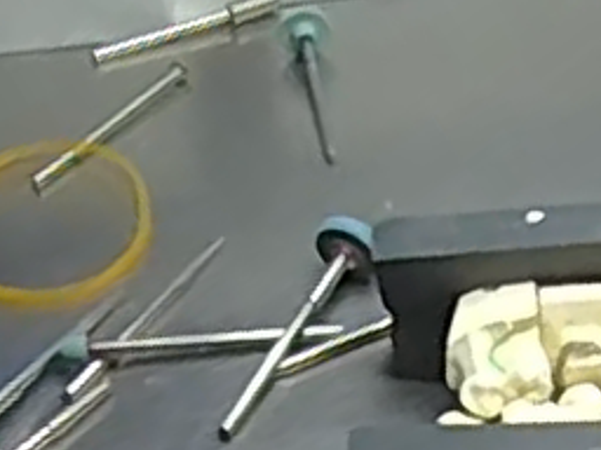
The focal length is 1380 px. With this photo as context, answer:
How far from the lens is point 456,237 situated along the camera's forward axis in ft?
0.64

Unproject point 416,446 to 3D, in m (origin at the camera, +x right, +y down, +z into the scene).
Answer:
(0.014, 0.027, 0.165)

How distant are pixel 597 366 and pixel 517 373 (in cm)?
1.1

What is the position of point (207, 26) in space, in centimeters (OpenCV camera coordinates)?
(-2.0, -4.3, 30.4)

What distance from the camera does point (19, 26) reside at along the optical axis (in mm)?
294

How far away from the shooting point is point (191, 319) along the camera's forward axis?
0.32 m

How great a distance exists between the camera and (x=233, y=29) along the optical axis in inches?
12.07

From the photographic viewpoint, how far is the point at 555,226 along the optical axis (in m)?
0.19

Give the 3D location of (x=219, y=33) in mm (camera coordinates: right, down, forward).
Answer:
(-18, -42, 305)

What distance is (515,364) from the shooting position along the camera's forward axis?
0.19 metres

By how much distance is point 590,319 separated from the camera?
0.19m

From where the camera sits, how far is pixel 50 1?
291mm

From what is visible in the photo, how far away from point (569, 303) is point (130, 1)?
141 mm

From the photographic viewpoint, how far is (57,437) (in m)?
0.21
